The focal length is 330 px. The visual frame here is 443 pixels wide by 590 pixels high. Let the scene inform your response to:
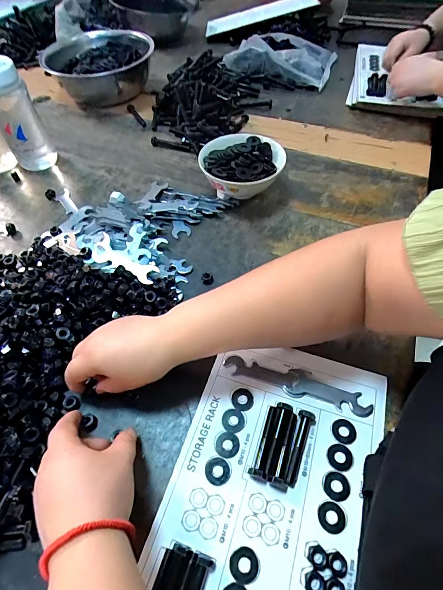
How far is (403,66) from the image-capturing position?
0.661 metres

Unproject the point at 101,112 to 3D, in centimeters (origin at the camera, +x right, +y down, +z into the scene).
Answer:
(-28.0, -42.5, 77.0)

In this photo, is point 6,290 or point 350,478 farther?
point 6,290

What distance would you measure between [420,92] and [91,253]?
2.345ft

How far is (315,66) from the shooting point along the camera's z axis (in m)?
0.818

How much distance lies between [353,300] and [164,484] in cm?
25.5

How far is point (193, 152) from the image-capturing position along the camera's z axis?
65.5 centimetres

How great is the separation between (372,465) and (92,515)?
0.770ft

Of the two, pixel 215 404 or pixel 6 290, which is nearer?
pixel 215 404

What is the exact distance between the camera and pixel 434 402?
0.227 metres

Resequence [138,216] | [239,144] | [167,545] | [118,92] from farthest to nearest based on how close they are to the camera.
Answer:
[118,92], [239,144], [138,216], [167,545]

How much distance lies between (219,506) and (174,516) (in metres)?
0.042

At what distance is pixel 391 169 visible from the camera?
60.9 cm

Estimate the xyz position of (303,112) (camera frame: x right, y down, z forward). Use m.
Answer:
(0.183, -0.408, 0.736)

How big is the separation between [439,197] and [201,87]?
22.69 inches

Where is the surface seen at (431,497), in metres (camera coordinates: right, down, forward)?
(0.113, 0.110, 0.179)

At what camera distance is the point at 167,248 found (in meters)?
0.503

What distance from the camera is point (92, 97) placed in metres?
0.741

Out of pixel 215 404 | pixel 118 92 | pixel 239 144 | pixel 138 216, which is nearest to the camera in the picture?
pixel 215 404

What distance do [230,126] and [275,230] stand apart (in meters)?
0.304

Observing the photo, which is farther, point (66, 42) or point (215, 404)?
point (66, 42)

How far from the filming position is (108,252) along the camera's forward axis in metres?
0.463

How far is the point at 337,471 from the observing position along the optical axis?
1.058ft
